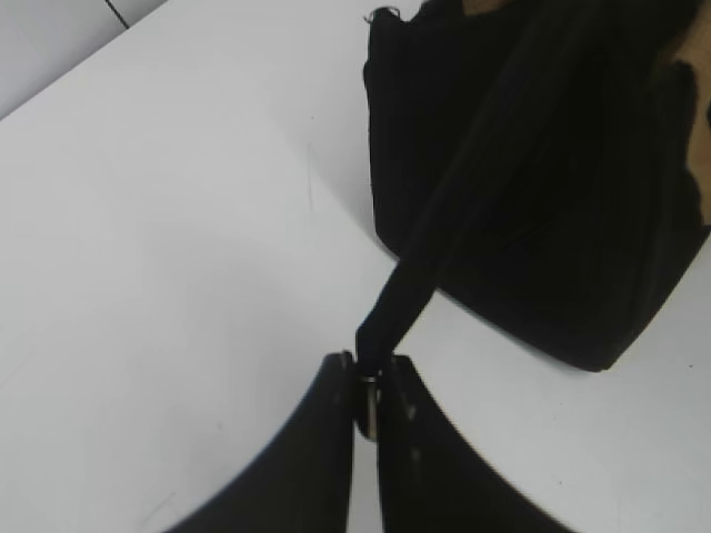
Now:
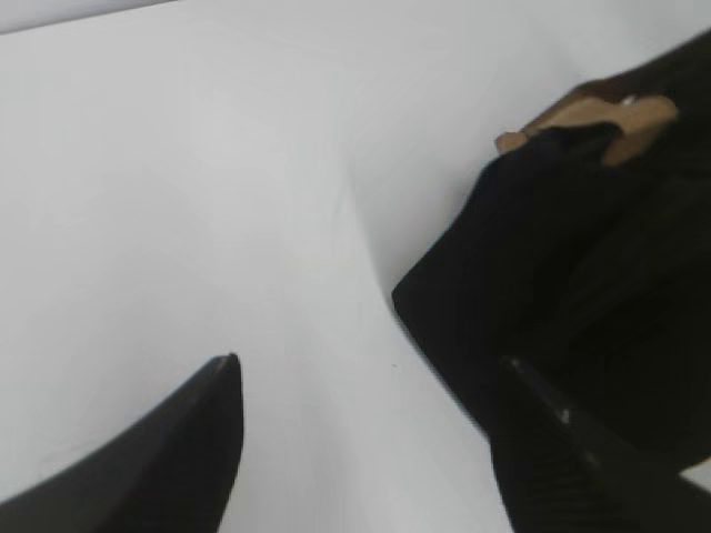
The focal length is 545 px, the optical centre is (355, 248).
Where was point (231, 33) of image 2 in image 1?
[171, 53]
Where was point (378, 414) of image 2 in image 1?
[428, 361]
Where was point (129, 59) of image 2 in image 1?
[88, 115]
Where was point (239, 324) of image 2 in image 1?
[270, 323]
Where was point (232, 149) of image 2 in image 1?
[209, 162]
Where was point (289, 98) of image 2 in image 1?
[245, 93]
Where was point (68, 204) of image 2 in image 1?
[80, 269]
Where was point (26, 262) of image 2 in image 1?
[62, 335]
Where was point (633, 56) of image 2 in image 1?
out of view
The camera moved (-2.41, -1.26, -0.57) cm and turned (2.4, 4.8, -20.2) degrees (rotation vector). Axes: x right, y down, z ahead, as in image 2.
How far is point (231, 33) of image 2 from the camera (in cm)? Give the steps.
Same point in image 1: (171, 53)
Lens distortion: small
Without the rotation = (171, 53) rotated by (-2.4, -4.8, 20.2) degrees = (200, 13)
Disparity in x = 200 - 231 = -31 px
Pixels from centre = 200 - 355 = -155 px
Depth = (focal length * move right - pixels from centre * move ahead) / disparity = (545 * (-2.41) - (-155) * (-0.57)) / (-31) = (-1313.45 - 88.35) / (-31) = -1401.8 / (-31) = 45.2 cm
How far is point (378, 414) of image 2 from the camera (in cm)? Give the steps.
Same point in image 1: (428, 361)
Lens distortion: small
Without the rotation = (428, 361) rotated by (-2.4, -4.8, 20.2) degrees = (336, 394)
Disparity in x = 336 - 378 = -42 px
Pixels from centre = 336 - 355 = -19 px
Depth = (focal length * move right - pixels from centre * move ahead) / disparity = (545 * (-2.41) - (-19) * (-0.57)) / (-42) = (-1313.45 - 10.83) / (-42) = -1324.28 / (-42) = 31.5 cm
